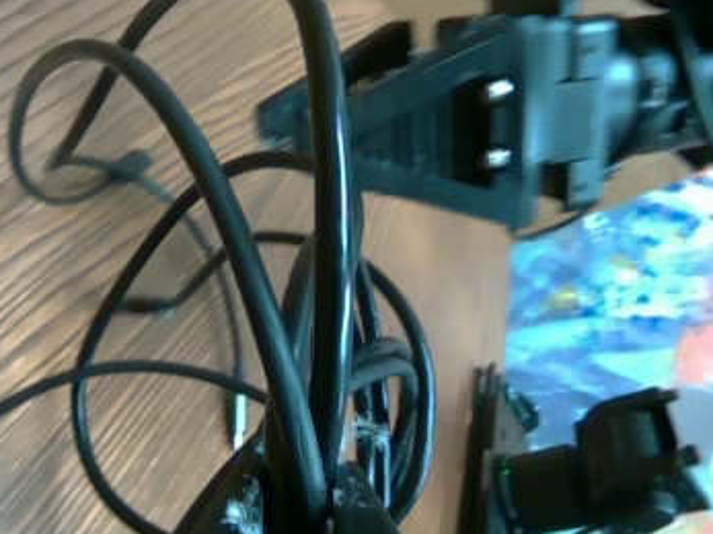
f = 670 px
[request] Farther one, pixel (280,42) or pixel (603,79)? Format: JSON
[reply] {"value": "pixel (280,42)"}
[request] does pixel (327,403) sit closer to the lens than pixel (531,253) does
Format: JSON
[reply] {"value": true}
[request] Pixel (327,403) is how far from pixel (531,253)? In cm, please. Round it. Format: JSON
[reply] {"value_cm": 103}
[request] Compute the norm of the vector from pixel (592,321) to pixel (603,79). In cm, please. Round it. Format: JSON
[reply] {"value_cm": 95}
